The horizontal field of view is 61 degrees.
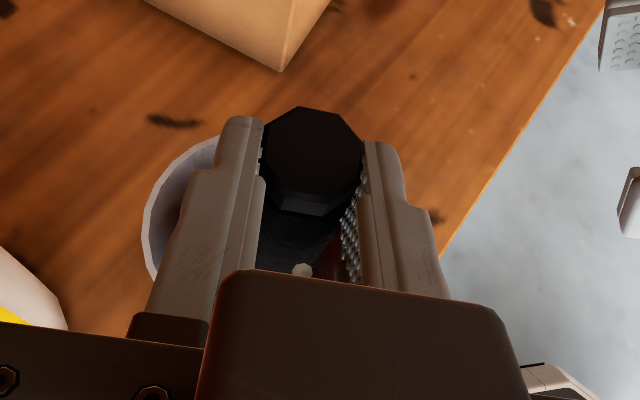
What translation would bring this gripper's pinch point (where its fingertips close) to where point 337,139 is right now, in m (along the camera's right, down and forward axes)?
(0.009, -0.007, -0.013)

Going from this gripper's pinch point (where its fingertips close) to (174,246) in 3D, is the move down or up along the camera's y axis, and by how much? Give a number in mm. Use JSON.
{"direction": "down", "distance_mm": 18}

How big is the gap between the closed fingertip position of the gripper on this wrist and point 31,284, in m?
0.171

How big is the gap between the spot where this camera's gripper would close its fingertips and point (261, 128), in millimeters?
21

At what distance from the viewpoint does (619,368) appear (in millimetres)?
1415

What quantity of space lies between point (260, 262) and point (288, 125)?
0.203ft

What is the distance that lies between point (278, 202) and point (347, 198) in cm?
2.0

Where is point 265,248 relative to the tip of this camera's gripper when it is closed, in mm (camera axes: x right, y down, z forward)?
(-13, 25, 16)

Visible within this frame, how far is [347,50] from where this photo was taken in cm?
41.6

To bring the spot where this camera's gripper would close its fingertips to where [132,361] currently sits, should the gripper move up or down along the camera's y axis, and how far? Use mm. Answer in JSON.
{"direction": "down", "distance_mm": 30}

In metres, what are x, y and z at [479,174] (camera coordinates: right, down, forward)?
(0.117, -0.019, 0.393)

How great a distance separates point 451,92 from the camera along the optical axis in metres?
0.418

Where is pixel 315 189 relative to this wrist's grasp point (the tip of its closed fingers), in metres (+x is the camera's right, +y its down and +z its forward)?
(0.003, 0.006, -0.020)

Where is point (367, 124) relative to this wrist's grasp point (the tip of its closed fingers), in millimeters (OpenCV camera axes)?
(39, -46, 235)

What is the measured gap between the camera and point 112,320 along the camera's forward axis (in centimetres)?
30.9

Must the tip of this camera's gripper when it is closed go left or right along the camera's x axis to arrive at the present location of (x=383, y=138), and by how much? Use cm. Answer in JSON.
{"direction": "right", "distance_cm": 5.1}

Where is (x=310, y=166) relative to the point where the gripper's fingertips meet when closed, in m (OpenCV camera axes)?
(0.002, 0.000, -0.018)

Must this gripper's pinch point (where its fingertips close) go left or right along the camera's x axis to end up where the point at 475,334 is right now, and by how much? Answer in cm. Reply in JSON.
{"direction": "right", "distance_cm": 2.0}

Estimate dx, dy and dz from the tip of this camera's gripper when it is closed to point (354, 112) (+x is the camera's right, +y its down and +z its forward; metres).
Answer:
(0.030, -0.055, 0.237)
